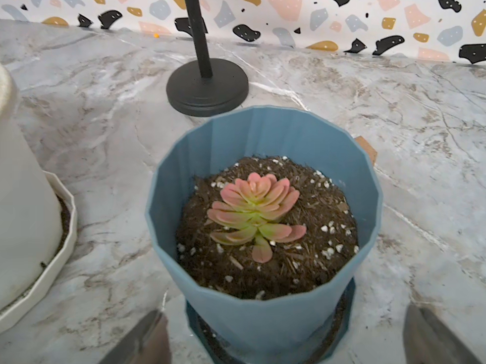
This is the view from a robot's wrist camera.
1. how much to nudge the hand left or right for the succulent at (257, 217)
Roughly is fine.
2 cm left
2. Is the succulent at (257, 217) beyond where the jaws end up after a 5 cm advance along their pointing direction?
yep
